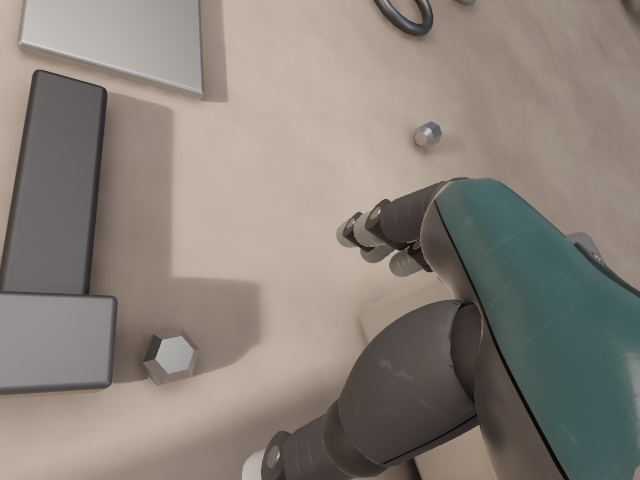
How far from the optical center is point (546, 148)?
0.722 meters

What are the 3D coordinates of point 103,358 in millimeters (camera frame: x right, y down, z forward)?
(-114, 62, 227)

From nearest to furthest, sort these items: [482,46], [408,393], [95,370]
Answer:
1. [408,393]
2. [95,370]
3. [482,46]

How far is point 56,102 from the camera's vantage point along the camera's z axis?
0.919 feet

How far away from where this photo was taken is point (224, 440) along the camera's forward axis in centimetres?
28.5

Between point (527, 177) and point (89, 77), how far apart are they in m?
0.583

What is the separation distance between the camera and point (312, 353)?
0.343 metres

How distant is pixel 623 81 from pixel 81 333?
1371 mm

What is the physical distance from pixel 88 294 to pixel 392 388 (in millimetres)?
217

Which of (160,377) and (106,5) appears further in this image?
(106,5)

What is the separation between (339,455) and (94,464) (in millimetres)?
196

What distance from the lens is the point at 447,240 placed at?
11.7cm

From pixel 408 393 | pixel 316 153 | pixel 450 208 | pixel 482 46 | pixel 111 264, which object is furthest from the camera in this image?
pixel 482 46

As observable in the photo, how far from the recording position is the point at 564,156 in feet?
2.466

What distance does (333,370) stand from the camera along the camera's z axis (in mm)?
348

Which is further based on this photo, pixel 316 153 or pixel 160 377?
pixel 316 153

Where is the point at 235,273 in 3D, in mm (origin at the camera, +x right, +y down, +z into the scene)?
(-64, 26, 330)

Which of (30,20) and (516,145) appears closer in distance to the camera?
(30,20)

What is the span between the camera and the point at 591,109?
916mm

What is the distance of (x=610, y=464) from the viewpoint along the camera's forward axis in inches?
2.39

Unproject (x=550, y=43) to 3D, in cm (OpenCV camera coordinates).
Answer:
(48.8, -41.6, 91.7)

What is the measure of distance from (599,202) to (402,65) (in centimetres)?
46.6

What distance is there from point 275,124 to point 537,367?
1.197 feet
